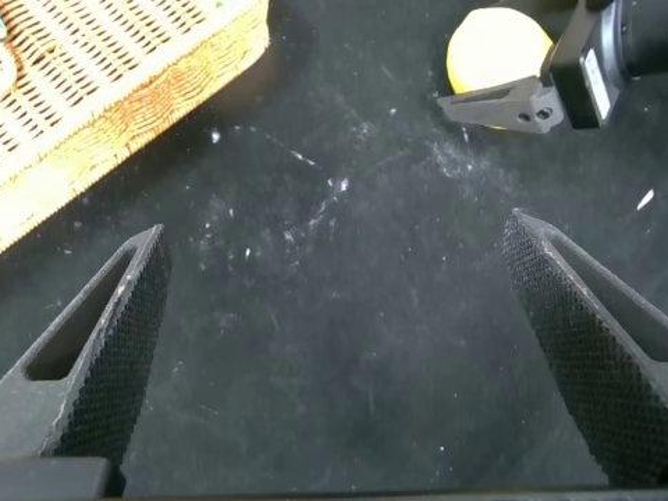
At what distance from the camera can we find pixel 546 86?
0.248 metres

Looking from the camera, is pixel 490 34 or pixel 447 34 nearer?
pixel 490 34

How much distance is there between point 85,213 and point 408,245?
20.8 cm

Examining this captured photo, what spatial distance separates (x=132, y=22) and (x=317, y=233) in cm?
18.6

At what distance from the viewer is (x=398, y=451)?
0.921 feet

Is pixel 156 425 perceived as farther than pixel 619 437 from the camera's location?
Yes

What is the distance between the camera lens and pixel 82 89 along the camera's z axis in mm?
272

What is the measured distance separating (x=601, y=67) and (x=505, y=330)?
0.543 ft

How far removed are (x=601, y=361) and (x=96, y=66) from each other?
310 millimetres

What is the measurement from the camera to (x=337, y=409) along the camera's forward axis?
277 mm

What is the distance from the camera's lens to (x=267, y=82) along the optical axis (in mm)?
307

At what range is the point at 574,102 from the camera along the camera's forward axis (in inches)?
9.59

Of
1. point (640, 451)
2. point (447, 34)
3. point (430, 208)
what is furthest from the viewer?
point (447, 34)

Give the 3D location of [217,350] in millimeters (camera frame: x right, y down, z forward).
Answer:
(-71, 60, 268)

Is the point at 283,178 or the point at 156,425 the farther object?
the point at 283,178

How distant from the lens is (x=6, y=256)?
0.826ft

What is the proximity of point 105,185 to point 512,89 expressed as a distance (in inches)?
9.83

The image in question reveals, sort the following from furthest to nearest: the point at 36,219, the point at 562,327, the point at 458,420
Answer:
the point at 458,420, the point at 36,219, the point at 562,327

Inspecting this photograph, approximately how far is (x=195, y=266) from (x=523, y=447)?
240mm

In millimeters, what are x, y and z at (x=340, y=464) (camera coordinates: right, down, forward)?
(3, 129, 272)

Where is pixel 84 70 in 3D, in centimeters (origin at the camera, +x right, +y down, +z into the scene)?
(-16.0, -11.5, 27.4)

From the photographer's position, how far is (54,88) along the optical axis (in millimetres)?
268

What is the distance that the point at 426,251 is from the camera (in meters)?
0.309
